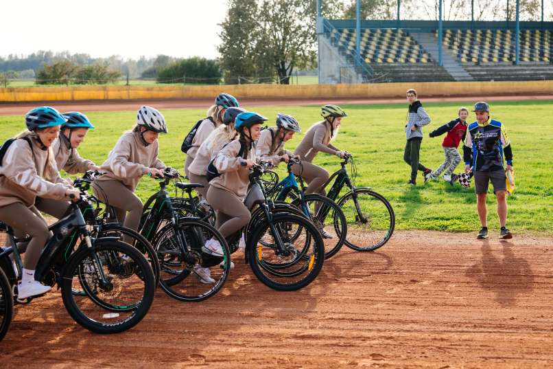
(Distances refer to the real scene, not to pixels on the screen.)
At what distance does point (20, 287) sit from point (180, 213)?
208 cm

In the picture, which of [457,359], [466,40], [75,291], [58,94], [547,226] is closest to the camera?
[457,359]

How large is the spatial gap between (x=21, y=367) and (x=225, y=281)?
7.38 ft

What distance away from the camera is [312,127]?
31.0 feet

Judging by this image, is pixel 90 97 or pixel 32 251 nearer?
pixel 32 251

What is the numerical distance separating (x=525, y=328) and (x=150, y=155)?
13.6 feet

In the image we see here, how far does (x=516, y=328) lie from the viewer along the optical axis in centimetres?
584

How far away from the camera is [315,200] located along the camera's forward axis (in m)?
8.28

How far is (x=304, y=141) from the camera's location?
9.50 meters

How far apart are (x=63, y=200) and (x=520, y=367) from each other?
4540 mm

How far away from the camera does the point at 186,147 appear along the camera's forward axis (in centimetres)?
898

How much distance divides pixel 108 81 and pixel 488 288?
45580 millimetres

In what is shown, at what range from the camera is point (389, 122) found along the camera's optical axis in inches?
1007

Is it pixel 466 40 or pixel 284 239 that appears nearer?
pixel 284 239

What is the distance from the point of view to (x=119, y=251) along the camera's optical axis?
19.1 ft

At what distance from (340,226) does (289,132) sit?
1.38 meters

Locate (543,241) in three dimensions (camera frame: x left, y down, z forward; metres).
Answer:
(-3.74, 0.80, 9.39)

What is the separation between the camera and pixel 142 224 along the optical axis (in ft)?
25.0

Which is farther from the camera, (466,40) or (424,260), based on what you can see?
(466,40)

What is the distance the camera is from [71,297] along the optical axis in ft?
19.3

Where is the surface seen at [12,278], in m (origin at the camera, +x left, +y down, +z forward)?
(2.38, 0.85, 6.02)

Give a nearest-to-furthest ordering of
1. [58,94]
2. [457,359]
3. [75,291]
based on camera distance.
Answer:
[457,359]
[75,291]
[58,94]

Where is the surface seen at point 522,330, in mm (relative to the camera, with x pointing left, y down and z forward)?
(-2126, 1263, 5777)
